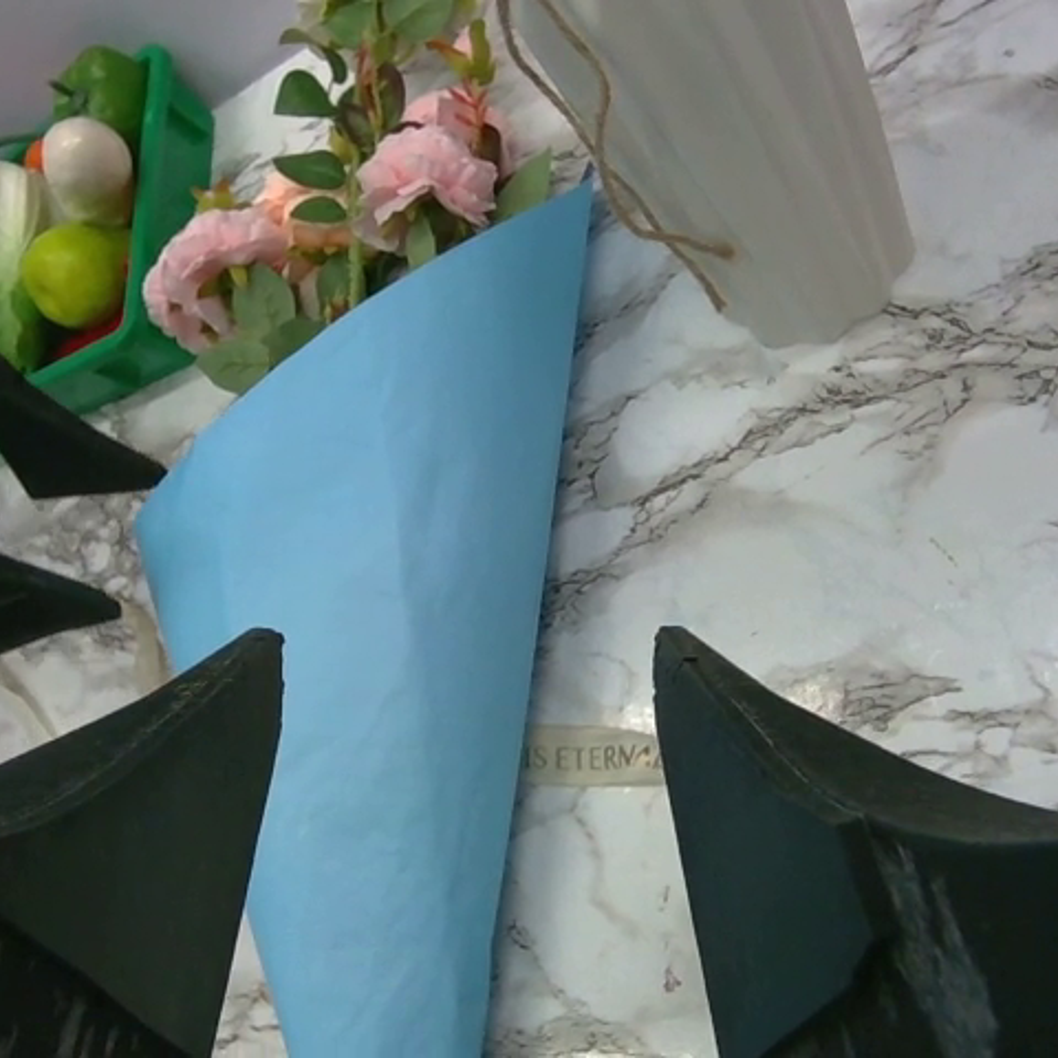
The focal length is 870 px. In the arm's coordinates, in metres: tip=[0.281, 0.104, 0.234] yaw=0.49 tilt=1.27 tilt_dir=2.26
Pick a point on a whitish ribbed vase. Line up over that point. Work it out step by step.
Whitish ribbed vase: pixel (746, 133)
Spot straight below the gripper: (807, 747)
Gap right in the image ≈ 0.039 m (measured parallel to the ground, though from here the point appears left of the landing spot)
Gap up in the image ≈ 0.157 m
Image right, in the arm's axes = (cos(yaw), sin(yaw)) = (cos(0.49), sin(0.49)) = (0.882, 0.471)
Image up, in the arm's axes = (-sin(yaw), cos(yaw)) = (-0.471, 0.882)
Move = gap right × image right + gap up × image up = 0.039 × (0.882, 0.471) + 0.157 × (-0.471, 0.882) = (-0.040, 0.157) m
Goal = tip + move = (0.281, 0.104) + (-0.040, 0.157) = (0.241, 0.261) m
Length of the move = √((-0.040)² + 0.157²) = 0.162 m
Lined up already (within 0.02 m)? 0.162 ≥ 0.02, so no
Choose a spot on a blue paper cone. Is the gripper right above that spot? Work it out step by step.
Blue paper cone: pixel (358, 512)
Spot straight below the gripper: (807, 747)
Gap right in the image ≈ -0.148 m
Gap up in the image ≈ 0.098 m
Image right, in the arm's axes = (cos(yaw), sin(yaw)) = (cos(0.49), sin(0.49)) = (0.882, 0.471)
Image up, in the arm's axes = (-sin(yaw), cos(yaw)) = (-0.471, 0.882)
Move = gap right × image right + gap up × image up = -0.148 × (0.882, 0.471) + 0.098 × (-0.471, 0.882) = (-0.177, 0.017) m
Goal = tip + move = (0.281, 0.104) + (-0.177, 0.017) = (0.104, 0.121) m
Length of the move = √((-0.177)² + 0.017²) = 0.178 m
Lined up (within 0.02 m)? 0.178 ≥ 0.02, so no
